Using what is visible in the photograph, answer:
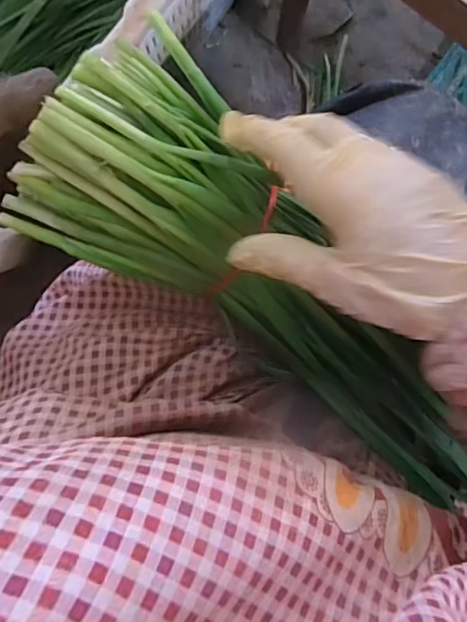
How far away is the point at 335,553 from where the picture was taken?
0.213 metres

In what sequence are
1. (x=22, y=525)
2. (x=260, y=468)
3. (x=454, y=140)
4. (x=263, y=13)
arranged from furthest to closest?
(x=263, y=13) → (x=454, y=140) → (x=260, y=468) → (x=22, y=525)

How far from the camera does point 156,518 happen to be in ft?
0.564

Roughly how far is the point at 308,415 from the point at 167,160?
179 millimetres

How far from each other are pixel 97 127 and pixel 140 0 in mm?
239

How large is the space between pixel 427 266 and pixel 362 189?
0.140ft

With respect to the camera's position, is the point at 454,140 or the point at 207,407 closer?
the point at 207,407

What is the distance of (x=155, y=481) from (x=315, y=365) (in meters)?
0.174

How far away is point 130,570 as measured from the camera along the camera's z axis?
159 mm

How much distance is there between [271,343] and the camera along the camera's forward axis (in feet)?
1.102

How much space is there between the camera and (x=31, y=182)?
0.299 meters

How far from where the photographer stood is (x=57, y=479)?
0.170m

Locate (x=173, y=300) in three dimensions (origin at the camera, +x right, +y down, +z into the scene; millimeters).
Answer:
(-42, -9, 393)

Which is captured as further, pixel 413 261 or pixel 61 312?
pixel 61 312

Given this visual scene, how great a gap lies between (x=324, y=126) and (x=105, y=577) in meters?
0.197

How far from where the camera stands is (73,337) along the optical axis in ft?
1.234

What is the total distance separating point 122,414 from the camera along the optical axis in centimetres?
27.2

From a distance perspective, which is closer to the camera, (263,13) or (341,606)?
(341,606)

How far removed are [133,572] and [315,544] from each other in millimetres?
76

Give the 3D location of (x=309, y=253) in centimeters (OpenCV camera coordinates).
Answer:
(3.6, -2.7, 24.5)

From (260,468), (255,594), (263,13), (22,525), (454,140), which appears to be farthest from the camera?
(263,13)

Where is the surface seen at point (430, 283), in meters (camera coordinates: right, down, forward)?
(0.082, -0.012, 0.215)

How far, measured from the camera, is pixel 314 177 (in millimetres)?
228
